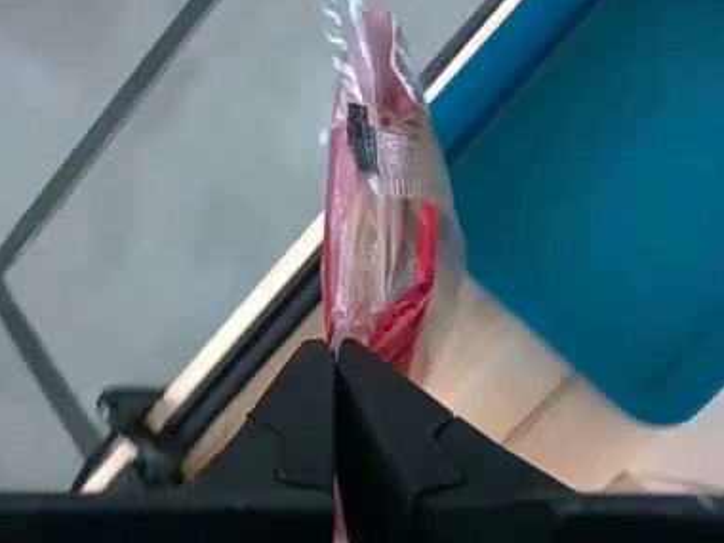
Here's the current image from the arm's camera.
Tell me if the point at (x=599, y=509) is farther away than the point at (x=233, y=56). no
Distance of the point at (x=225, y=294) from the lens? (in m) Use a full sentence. The point at (x=225, y=294) appears at a camera distance of 1.39 metres.
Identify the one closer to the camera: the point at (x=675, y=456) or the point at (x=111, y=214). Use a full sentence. Between the point at (x=675, y=456) and the point at (x=111, y=214), the lens is nearest to the point at (x=675, y=456).
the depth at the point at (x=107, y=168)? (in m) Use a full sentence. The estimated depth of the point at (x=107, y=168) from the camera is 1.56 metres.
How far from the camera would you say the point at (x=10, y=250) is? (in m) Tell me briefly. The point at (x=10, y=250) is at a depth of 1.64 metres.
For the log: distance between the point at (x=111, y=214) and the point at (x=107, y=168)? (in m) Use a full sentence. The straight-line distance between the point at (x=111, y=214) and the point at (x=107, y=168) is 0.13 metres.
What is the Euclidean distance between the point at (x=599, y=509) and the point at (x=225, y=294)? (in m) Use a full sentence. The real-world distance between the point at (x=599, y=509) and the point at (x=225, y=294) is approximately 1.39 metres.
